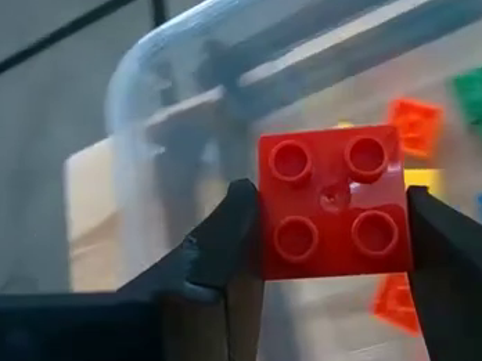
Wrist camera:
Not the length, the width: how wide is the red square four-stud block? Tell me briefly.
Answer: I'd say 0.030 m.
